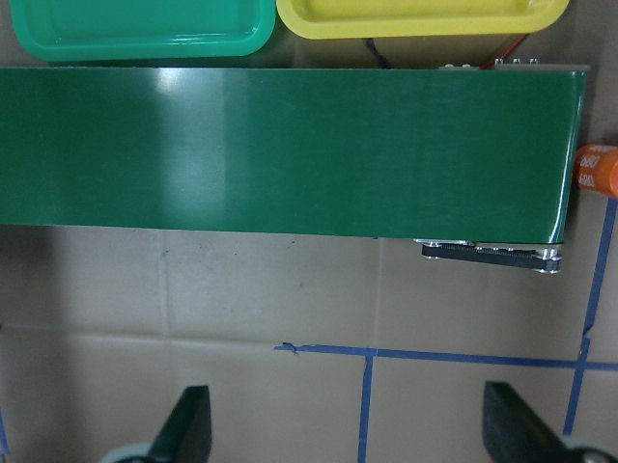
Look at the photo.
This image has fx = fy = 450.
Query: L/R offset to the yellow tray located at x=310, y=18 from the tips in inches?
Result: 0.5 inches left
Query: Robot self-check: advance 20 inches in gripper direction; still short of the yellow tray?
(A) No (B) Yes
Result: A
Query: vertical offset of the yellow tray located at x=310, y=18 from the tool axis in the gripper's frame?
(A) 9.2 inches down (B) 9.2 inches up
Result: B
